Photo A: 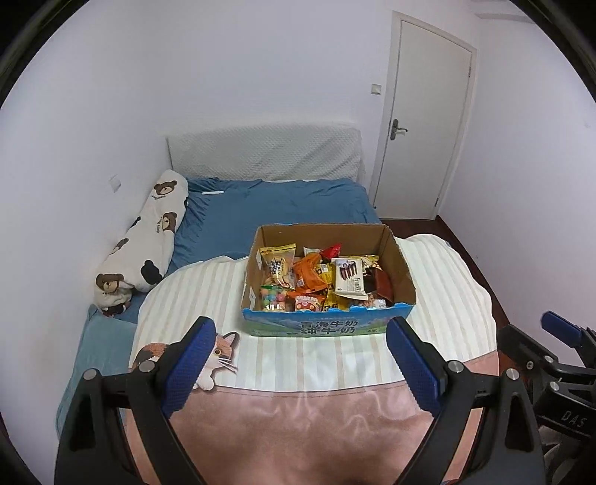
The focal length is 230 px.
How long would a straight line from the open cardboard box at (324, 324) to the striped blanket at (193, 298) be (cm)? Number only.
32

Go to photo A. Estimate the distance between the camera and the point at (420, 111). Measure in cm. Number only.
142

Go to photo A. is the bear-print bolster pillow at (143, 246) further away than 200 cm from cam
no

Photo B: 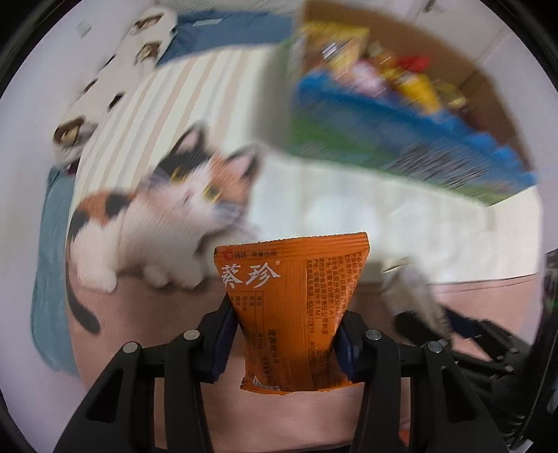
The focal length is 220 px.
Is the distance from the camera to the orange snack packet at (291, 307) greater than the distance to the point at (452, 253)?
no

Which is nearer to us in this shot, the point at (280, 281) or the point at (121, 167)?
point at (280, 281)

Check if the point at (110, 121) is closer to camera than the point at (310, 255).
no

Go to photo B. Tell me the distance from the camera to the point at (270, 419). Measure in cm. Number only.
16

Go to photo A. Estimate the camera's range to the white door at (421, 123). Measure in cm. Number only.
149

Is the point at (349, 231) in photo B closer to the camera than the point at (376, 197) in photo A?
yes

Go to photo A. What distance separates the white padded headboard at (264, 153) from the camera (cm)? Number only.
162

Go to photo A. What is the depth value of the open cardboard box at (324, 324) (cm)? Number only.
42

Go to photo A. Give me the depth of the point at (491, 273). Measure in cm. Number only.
145

